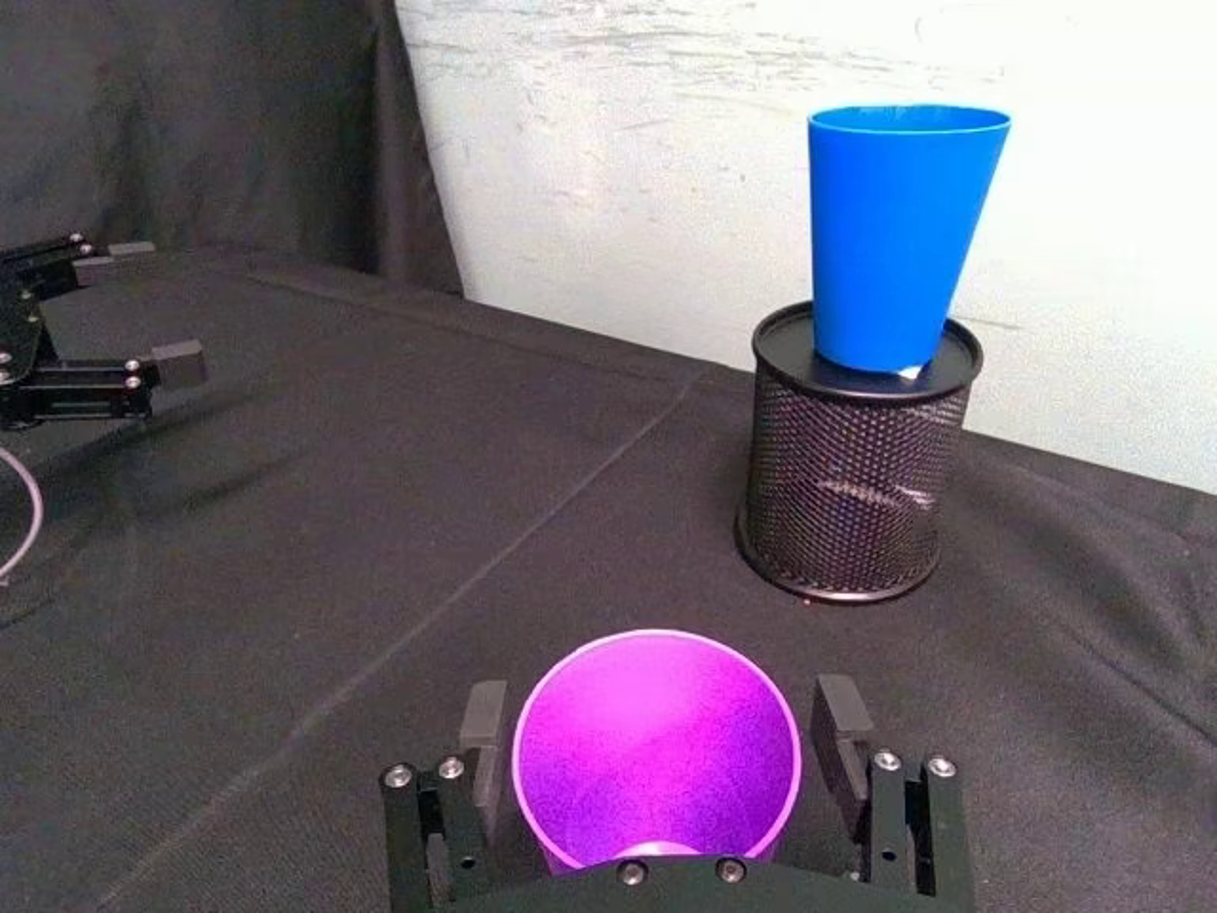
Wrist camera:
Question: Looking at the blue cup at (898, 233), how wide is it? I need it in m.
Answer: about 0.051 m

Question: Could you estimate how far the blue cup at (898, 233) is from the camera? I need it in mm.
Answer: about 234 mm

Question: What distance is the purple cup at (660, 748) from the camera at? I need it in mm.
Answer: about 176 mm

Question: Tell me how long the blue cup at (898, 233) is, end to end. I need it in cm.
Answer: about 9.5 cm

